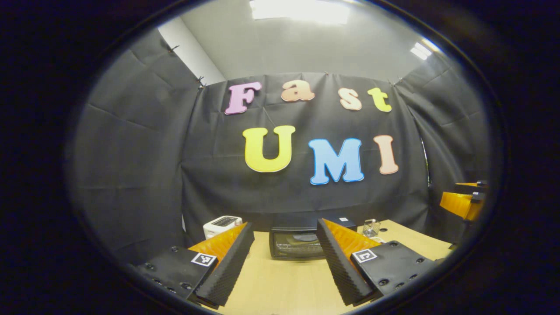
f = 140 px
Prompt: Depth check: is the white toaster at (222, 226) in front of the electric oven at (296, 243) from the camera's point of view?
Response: no

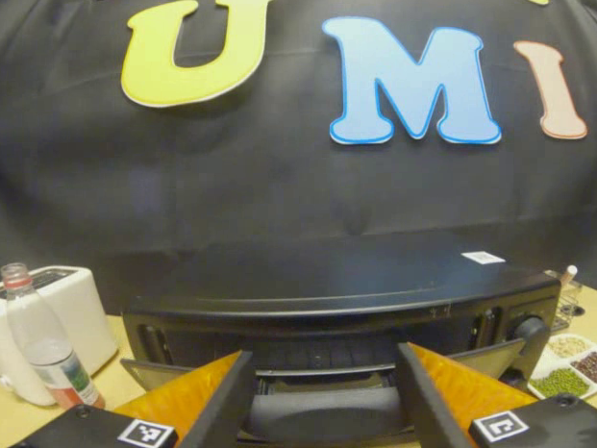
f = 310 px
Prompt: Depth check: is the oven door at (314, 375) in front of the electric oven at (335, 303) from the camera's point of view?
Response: yes

